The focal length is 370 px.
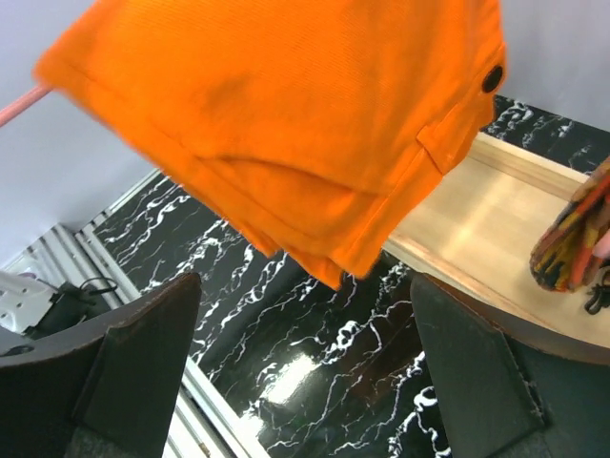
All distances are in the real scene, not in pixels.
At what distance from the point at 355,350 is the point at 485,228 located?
263 mm

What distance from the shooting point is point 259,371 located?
0.526 meters

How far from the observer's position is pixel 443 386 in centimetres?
12.1

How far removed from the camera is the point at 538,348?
0.072 m

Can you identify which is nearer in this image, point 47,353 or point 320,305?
point 47,353

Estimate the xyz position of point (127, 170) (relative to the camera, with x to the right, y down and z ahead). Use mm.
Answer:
(-412, -142, 842)

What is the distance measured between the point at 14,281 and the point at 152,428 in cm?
46.1

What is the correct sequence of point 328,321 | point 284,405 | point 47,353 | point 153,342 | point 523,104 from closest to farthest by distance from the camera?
point 47,353
point 153,342
point 284,405
point 328,321
point 523,104

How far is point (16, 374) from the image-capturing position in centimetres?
6.1

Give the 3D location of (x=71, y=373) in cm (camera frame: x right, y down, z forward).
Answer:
(-4.8, 2.8, 7.4)

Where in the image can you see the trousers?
[287,125]

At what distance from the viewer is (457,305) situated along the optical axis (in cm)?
10.8

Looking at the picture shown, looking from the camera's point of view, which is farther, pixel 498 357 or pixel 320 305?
pixel 320 305

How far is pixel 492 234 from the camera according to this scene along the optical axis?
54.3 centimetres

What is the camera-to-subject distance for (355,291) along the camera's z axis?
0.554 meters

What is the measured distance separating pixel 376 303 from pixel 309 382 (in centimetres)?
14.2

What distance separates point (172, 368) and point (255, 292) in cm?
47.3

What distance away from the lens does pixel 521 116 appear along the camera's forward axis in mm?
649
